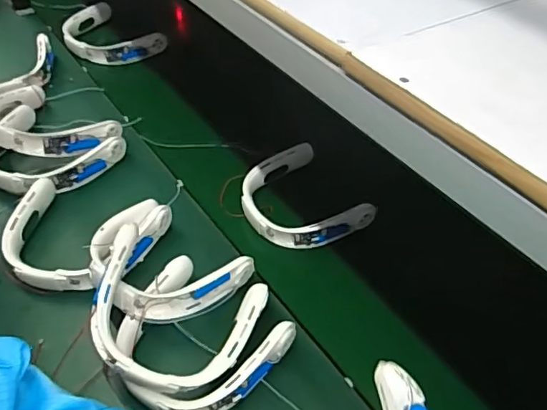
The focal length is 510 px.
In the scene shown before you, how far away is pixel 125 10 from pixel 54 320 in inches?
82.27

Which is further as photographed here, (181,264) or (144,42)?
(144,42)

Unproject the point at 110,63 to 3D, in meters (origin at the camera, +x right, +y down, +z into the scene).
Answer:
(-0.408, -0.356, 1.303)

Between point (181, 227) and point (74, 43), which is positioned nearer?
point (181, 227)

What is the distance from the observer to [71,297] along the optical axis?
81.4 centimetres

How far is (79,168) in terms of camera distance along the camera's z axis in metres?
0.953

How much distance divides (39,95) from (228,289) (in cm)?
67.4

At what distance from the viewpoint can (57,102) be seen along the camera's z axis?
118.3 centimetres

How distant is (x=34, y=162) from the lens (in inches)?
39.74

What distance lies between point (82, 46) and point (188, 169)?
518mm

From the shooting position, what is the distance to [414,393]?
452 millimetres

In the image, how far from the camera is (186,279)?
786 millimetres

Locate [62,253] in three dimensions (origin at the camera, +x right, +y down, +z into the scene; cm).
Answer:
(-33.3, 7.7, 82.4)

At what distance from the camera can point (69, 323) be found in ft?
2.595

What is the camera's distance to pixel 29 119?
110.7 cm

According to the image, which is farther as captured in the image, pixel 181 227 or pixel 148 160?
pixel 148 160

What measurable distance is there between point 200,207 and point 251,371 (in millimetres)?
367

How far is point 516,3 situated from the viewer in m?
0.534

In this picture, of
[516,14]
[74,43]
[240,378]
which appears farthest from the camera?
[74,43]

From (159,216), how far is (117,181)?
0.640 feet

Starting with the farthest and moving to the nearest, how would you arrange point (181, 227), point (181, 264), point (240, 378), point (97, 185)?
1. point (97, 185)
2. point (181, 227)
3. point (181, 264)
4. point (240, 378)

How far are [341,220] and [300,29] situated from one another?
18.49 inches

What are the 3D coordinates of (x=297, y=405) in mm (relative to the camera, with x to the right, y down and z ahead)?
(32, 271, 690)
